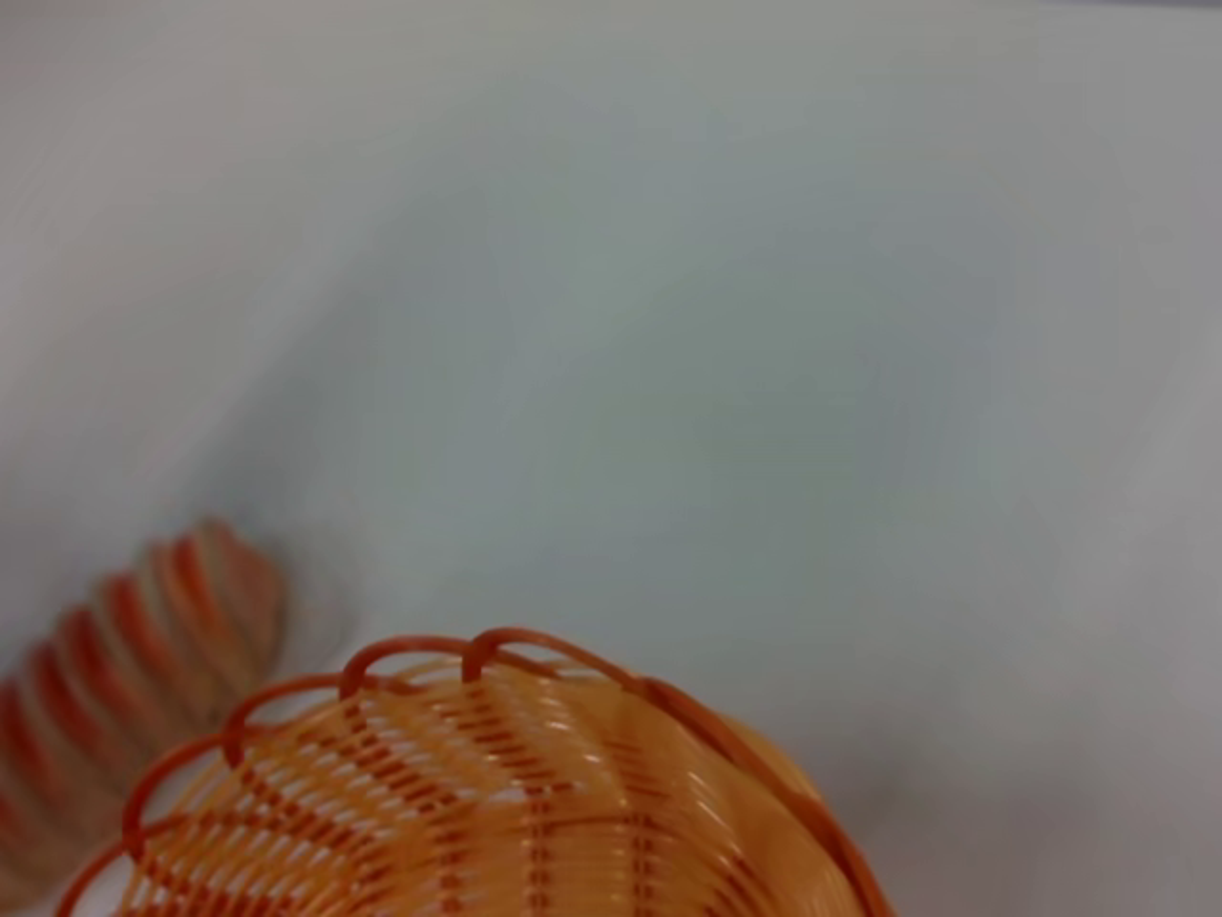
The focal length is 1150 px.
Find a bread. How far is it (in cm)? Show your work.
Pixel: (134, 677)
Edge pixels: (41, 642), (158, 757)
Size in pixels = sqrt((158 - 41)**2 + (757 - 642)**2) = 164 px
Actual size ~ 5.3 cm
Distance = focal length * actual size / size in pixels = 1150 * 5.3 / 164 = 37.2 cm
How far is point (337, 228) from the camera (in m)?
0.461
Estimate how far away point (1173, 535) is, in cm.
26.7
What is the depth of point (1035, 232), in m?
0.325
